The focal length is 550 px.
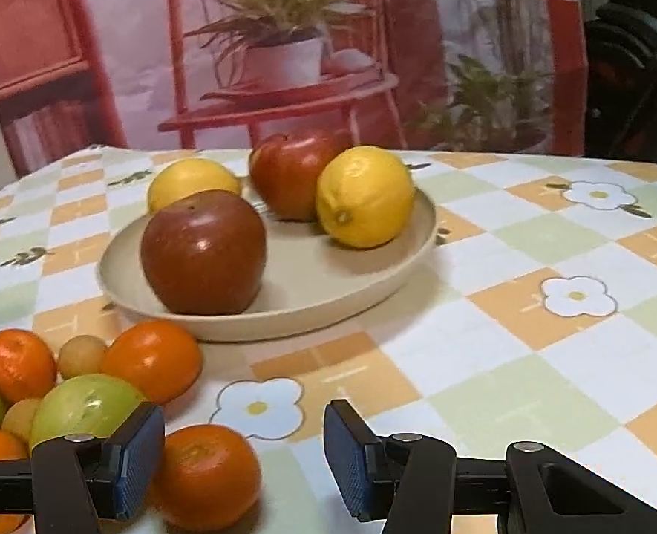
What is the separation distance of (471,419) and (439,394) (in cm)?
1.9

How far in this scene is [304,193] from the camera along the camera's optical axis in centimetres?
33.9

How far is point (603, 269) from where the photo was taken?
0.899 ft

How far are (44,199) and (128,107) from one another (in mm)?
421

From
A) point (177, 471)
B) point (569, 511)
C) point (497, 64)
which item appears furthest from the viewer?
point (497, 64)

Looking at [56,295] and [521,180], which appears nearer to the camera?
[56,295]

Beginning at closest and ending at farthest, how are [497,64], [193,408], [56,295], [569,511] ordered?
[569,511]
[193,408]
[56,295]
[497,64]

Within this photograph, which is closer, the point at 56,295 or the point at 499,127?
the point at 56,295

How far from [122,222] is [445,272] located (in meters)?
0.268

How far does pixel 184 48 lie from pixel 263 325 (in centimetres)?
79.2

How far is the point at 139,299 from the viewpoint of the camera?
0.289 m

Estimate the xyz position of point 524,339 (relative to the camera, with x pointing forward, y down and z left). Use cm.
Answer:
(23.3, 3.1, -8.7)

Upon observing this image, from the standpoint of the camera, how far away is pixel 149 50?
85.9 cm

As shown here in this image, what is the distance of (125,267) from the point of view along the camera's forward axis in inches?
12.32

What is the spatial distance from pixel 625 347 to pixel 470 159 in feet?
0.892

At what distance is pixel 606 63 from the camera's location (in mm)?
1151

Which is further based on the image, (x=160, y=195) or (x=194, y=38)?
(x=194, y=38)

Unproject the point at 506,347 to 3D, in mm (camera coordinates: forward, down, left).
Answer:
(231, 34, -78)

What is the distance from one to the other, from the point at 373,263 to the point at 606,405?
15.1cm

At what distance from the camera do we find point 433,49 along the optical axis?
3.389 feet

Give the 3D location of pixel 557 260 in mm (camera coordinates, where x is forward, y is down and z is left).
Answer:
(289, -4, -128)

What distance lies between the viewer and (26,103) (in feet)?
2.673

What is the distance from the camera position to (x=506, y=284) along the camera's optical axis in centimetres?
27.6
